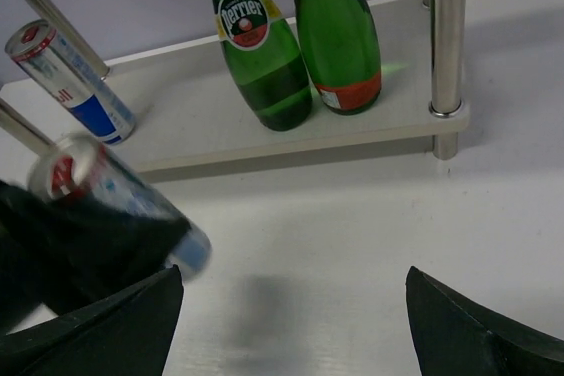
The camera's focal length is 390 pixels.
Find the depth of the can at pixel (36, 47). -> 0.372 m
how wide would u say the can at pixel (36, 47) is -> 0.050 m
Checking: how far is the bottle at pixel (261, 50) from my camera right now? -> 0.324 m
